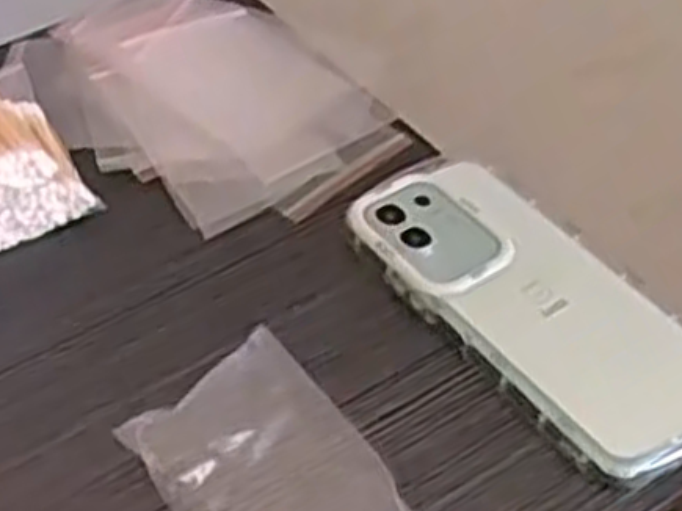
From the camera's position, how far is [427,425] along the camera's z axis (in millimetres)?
442

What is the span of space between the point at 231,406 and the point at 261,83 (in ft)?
0.62

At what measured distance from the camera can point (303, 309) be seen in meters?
0.48

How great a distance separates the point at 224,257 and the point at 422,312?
0.09 metres

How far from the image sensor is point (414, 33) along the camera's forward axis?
711mm

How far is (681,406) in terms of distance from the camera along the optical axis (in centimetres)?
44.2

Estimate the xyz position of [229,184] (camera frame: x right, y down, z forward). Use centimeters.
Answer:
(-5.0, -3.2, 50.9)

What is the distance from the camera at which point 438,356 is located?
46.0 cm

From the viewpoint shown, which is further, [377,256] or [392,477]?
[377,256]

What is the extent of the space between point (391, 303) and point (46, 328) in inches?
5.72

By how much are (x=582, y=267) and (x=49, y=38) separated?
29.5cm

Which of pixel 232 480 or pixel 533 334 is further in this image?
pixel 533 334

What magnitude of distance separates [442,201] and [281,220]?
0.07 meters

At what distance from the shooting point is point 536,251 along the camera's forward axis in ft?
1.60

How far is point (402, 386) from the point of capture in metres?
0.45

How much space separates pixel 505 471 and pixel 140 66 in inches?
10.39

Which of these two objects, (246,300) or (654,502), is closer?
(654,502)

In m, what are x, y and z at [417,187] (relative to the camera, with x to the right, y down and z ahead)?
(0.034, -0.030, 0.511)

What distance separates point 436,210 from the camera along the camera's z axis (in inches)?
19.72

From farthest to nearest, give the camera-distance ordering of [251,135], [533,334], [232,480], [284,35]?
1. [284,35]
2. [251,135]
3. [533,334]
4. [232,480]

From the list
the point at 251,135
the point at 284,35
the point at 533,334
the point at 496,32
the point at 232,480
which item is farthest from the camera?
the point at 496,32

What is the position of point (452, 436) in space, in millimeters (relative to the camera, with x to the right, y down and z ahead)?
(42, 69, 439)

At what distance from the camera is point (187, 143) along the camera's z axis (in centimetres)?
52.6
